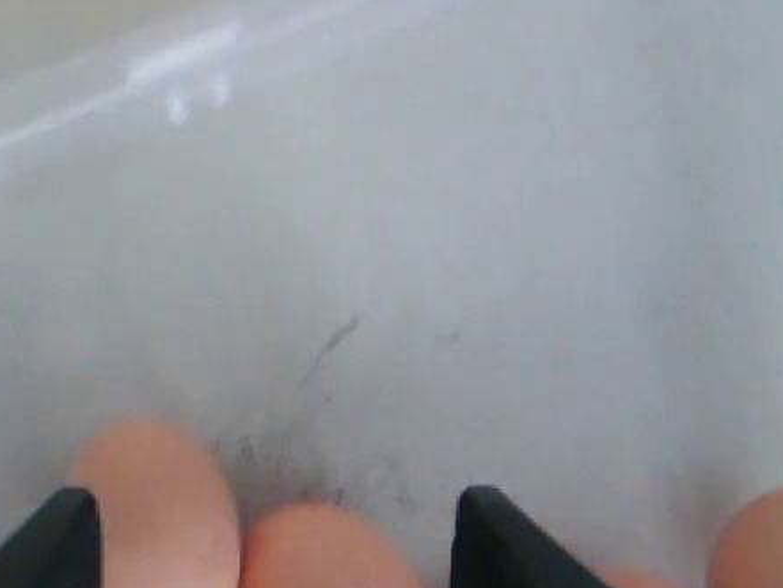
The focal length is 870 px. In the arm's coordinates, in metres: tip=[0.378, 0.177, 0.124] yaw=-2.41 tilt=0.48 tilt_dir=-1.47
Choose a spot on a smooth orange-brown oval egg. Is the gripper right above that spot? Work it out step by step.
Smooth orange-brown oval egg: pixel (173, 537)
Going straight down, the gripper lands at: (172, 464)
Gap right in the image ≈ 0.000 m
Gap up in the image ≈ -0.016 m
Image right, in the arm's axes = (cos(yaw), sin(yaw)) = (cos(-2.41), sin(-2.41)) = (-0.744, -0.668)
Image up, in the arm's axes = (-sin(yaw), cos(yaw)) = (0.668, -0.744)
Move = gap right × image right + gap up × image up = 0.000 × (-0.744, -0.668) + (-0.016) × (0.668, -0.744) = (-0.011, 0.012) m
New position = tip + move = (0.378, 0.177) + (-0.011, 0.012) = (0.367, 0.189) m
Distance to move = √((-0.011)² + 0.012²) = 0.016 m
Lined up (within 0.02 m)? 0.016 < 0.02, so yes
